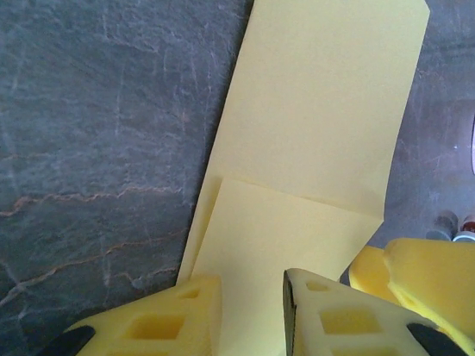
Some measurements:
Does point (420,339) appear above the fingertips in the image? No.
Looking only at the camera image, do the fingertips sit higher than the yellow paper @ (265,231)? No.
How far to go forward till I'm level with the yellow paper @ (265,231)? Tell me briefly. To be level with the yellow paper @ (265,231), the gripper must still advance 0.9 in.
